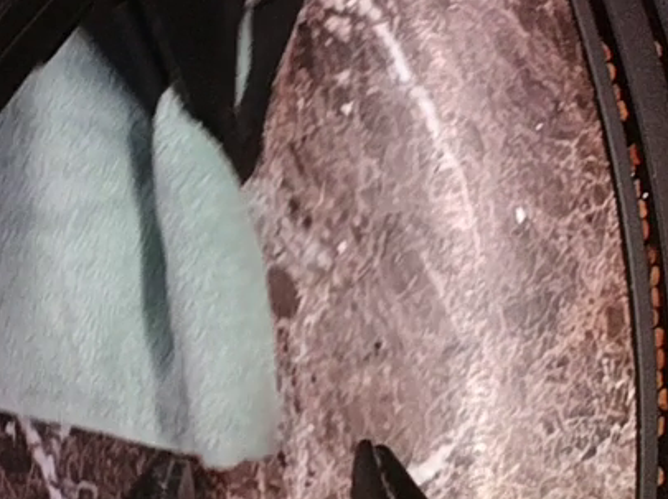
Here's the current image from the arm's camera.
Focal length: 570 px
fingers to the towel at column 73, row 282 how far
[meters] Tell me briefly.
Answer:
About 0.097 m.
